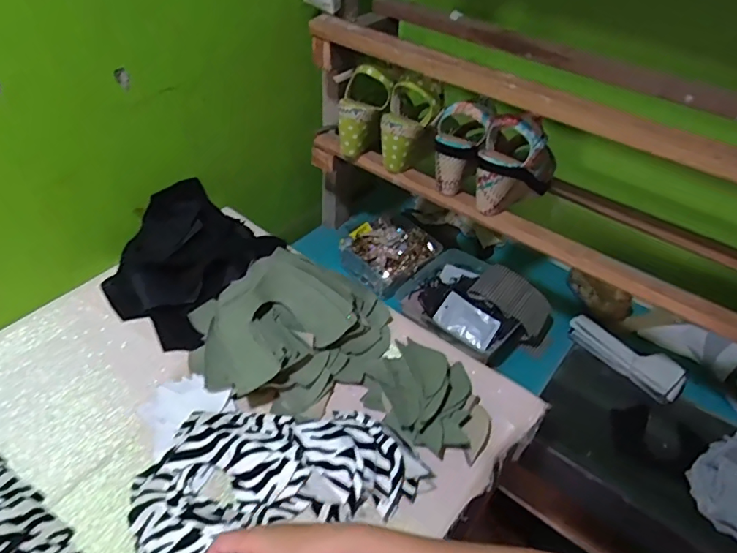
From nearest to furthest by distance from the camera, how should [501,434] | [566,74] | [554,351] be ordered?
[501,434] → [566,74] → [554,351]

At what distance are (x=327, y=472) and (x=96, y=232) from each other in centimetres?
47.3

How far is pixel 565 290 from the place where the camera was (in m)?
1.052

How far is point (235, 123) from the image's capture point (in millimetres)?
912

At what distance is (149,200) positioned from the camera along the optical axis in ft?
2.663

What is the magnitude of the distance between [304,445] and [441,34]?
685mm

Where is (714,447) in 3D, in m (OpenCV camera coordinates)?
(0.509, 0.251, 0.772)

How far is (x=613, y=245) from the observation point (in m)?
0.907

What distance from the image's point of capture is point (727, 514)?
2.285 feet

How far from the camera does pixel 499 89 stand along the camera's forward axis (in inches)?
26.83

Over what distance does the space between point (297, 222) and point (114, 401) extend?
1.855 ft

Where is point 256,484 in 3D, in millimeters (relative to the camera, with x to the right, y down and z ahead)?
(-121, 226, 572)

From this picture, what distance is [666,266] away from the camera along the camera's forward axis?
0.894m

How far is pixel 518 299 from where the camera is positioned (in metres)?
0.924

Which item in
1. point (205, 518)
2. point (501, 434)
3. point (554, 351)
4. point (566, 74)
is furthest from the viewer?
point (554, 351)

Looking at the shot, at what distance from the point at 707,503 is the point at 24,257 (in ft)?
3.178

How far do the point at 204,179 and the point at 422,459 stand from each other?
0.579m

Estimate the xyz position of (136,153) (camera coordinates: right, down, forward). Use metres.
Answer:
(-0.340, -0.179, 0.769)

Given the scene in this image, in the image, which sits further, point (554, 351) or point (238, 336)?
point (554, 351)

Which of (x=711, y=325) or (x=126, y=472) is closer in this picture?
(x=126, y=472)

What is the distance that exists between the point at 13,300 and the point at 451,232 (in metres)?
0.822

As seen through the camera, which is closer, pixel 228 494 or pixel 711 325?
pixel 228 494

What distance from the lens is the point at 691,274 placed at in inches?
35.11
